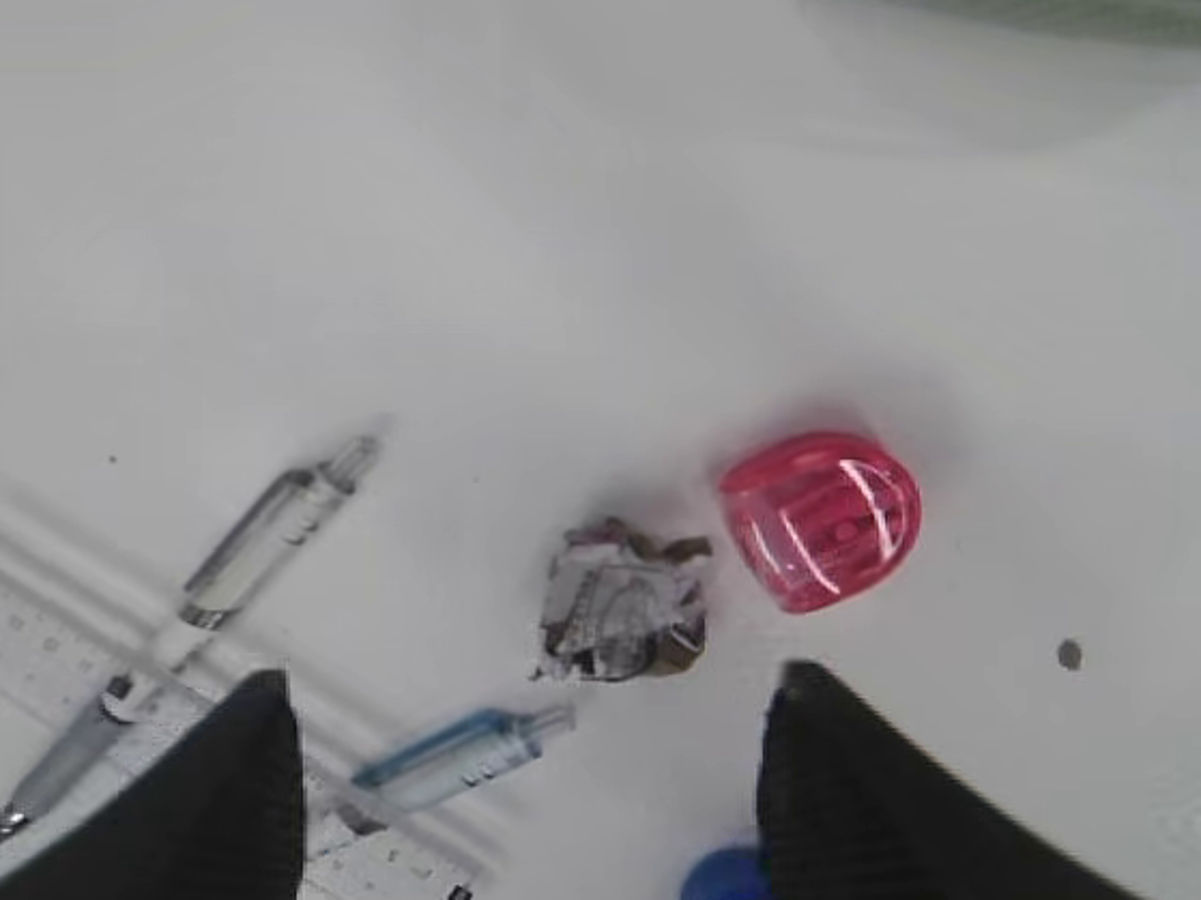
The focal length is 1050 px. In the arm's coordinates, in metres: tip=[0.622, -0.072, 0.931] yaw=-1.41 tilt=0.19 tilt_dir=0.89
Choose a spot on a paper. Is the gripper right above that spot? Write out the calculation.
Paper: pixel (621, 602)
Where the gripper would land: (586, 420)
Error right in the picture ≈ 0.011 m
Error up in the picture ≈ -0.035 m
Picture right, in the arm's axes = (cos(yaw), sin(yaw)) = (cos(-1.41), sin(-1.41)) = (0.160, -0.987)
Picture up, in the arm's axes = (-sin(yaw), cos(yaw)) = (0.987, 0.160)
Move = error right × picture right + error up × picture up = 0.011 × (0.160, -0.987) + (-0.035) × (0.987, 0.160) = (-0.033, -0.016) m
Target = tip + move = (0.622, -0.072) + (-0.033, -0.016) = (0.589, -0.088) m
Length of the move = √((-0.033)² + (-0.016)²) = 0.037 m
Lined up (within 0.02 m)? 0.037 ≥ 0.02, so no
